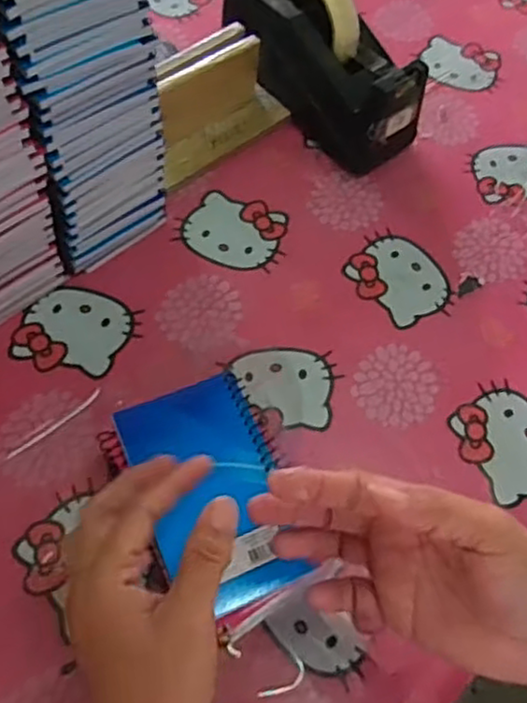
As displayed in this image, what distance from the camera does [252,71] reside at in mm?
595

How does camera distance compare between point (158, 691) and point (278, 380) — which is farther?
point (278, 380)

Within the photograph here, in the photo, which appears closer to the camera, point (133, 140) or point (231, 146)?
point (133, 140)

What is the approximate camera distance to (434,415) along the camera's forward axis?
0.518m

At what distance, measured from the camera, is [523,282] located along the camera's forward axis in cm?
58.1

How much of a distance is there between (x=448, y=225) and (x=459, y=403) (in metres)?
0.167

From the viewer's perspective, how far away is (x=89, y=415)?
0.488 meters

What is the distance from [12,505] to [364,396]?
0.258 meters

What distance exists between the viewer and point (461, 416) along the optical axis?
521mm

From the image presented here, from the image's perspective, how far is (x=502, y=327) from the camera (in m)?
0.560

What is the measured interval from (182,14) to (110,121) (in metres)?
0.303

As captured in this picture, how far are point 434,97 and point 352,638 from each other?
0.494 metres

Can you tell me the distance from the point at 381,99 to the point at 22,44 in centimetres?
29.8

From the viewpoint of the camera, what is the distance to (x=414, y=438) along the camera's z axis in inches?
20.15

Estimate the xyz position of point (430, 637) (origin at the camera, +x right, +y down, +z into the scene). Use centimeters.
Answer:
(7.6, 13.0, 32.8)

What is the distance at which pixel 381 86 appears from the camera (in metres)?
0.530

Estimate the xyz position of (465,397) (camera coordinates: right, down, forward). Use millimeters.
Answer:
(153, 34, 527)

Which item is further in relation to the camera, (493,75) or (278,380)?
(493,75)

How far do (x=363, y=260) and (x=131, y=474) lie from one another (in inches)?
11.99

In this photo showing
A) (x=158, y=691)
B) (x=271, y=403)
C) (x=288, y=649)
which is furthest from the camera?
(x=271, y=403)

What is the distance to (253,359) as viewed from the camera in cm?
51.9

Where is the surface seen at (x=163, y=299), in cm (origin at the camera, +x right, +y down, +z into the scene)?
(-7.9, -4.1, 53.6)

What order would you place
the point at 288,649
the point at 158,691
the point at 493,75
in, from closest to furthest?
1. the point at 158,691
2. the point at 288,649
3. the point at 493,75
